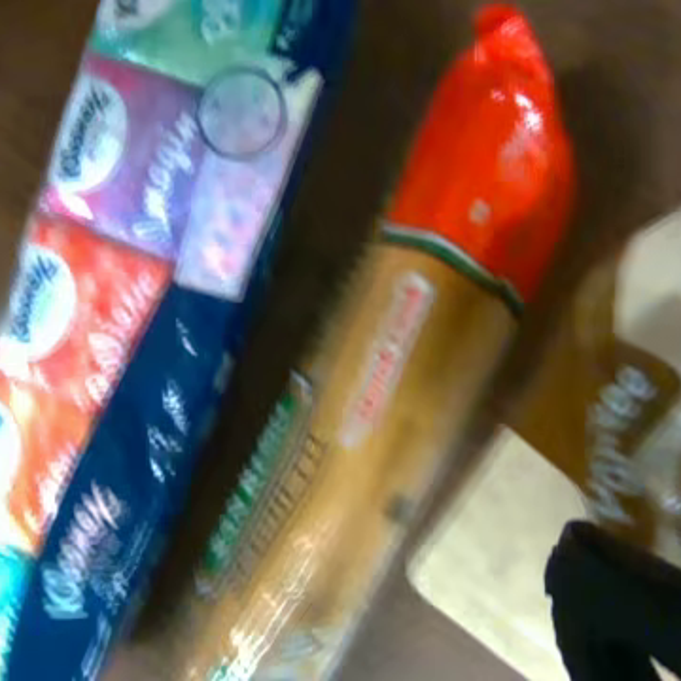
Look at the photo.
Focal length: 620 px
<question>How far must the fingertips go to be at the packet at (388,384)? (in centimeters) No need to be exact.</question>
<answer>9</answer>
